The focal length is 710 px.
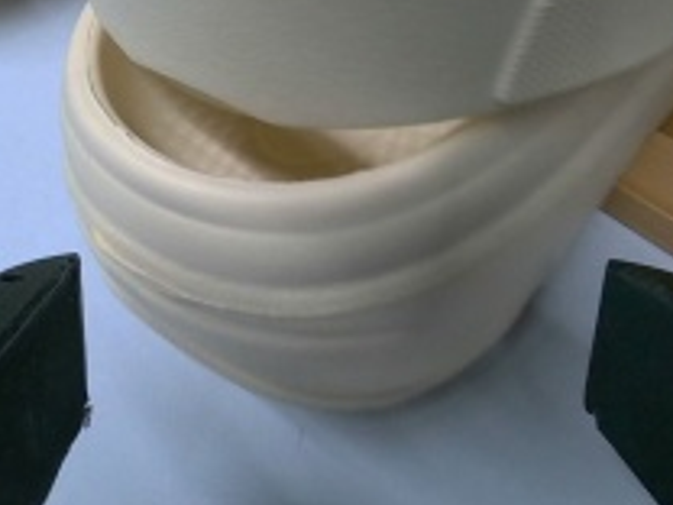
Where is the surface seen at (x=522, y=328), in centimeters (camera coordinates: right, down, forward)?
(3.8, 1.6, 15.1)

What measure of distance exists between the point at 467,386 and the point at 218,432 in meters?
0.05

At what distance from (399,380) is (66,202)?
95 mm

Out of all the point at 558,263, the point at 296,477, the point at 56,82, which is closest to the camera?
the point at 296,477

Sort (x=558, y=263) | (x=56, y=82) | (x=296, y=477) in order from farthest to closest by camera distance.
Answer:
(x=56, y=82) > (x=558, y=263) > (x=296, y=477)

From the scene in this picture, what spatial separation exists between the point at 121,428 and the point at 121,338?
20mm

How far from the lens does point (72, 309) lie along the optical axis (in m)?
0.09

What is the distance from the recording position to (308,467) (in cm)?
13.6

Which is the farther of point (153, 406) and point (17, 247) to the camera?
point (17, 247)

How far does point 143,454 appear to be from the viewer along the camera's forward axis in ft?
0.45

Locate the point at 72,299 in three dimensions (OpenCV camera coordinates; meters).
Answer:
(-0.033, 0.006, 0.086)

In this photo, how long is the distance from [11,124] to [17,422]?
13.9 cm

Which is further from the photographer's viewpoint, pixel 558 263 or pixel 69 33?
pixel 69 33

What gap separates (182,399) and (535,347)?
73 millimetres

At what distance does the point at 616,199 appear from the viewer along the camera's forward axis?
0.16 m

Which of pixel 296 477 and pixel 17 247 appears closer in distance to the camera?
pixel 296 477

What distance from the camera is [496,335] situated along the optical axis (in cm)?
14.0

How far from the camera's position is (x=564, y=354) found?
0.15 metres

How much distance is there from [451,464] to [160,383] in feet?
0.20

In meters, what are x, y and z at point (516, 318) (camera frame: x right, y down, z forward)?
(0.037, 0.014, 0.151)

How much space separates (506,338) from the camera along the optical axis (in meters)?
0.15

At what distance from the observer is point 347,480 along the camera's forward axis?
0.14m

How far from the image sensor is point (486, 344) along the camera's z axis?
0.14m
